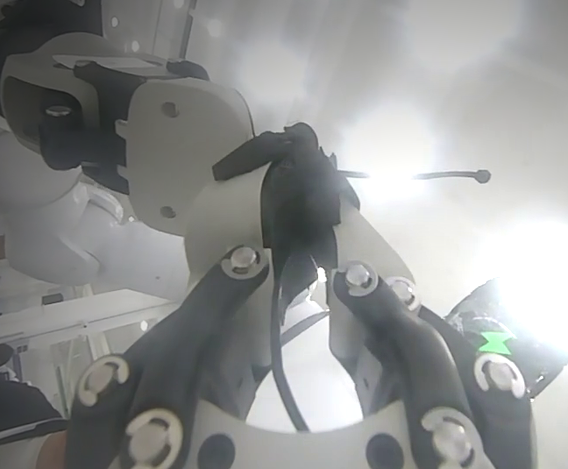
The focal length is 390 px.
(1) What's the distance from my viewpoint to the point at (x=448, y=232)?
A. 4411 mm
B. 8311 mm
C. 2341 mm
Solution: A
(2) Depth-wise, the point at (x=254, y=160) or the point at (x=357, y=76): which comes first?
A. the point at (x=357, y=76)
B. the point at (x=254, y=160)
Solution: B
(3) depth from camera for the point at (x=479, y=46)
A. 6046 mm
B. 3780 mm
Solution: B
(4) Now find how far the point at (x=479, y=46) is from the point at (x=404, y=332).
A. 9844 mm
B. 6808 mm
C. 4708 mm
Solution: C
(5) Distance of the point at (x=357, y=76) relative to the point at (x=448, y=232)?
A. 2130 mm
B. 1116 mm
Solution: A
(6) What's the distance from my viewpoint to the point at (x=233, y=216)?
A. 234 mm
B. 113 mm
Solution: B
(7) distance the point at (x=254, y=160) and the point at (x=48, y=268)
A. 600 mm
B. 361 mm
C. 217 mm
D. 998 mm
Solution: B
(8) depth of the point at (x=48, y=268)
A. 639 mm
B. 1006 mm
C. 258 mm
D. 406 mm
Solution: D
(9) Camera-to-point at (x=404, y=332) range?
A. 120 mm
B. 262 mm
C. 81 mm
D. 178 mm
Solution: C
